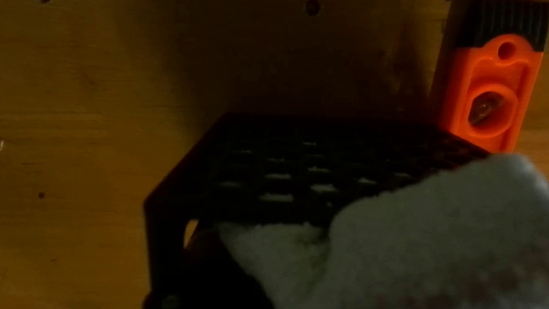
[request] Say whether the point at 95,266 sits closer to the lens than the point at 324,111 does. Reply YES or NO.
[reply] NO
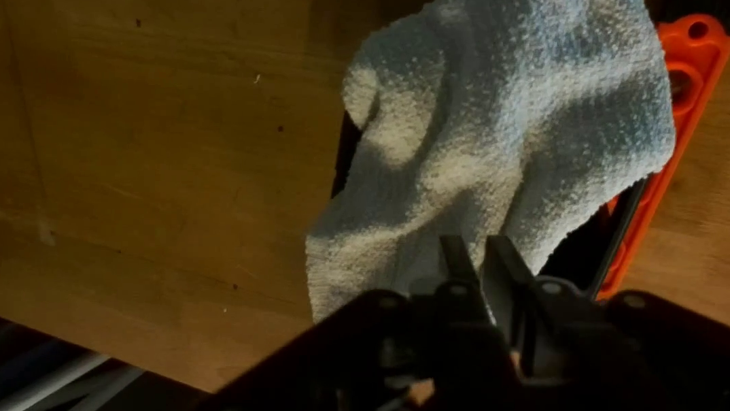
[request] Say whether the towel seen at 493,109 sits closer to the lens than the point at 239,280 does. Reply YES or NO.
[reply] YES
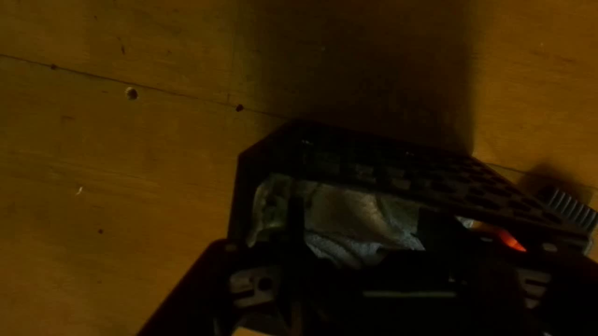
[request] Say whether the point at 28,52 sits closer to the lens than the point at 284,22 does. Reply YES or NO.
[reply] NO
